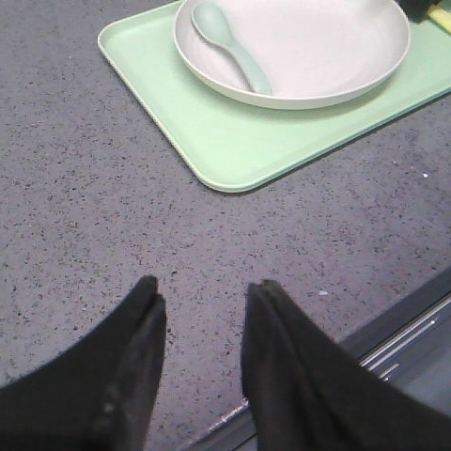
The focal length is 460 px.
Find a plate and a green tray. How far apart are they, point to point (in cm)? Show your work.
Plate: at (323, 52), depth ≈ 45.7 cm
Green tray: at (236, 146), depth ≈ 38.7 cm
Offset across the image ≈ 13.5 cm
Depth offset = 45.7 − 38.7 = 7.0 cm
Total distance = √(offset across the image² + depth offset²) = √(13.5² + 7.0²) = 15.2 cm
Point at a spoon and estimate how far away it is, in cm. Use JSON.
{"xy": [209, 19], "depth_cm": 47.1}
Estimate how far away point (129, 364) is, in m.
0.080
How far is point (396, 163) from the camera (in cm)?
37.2
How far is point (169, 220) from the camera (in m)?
0.346
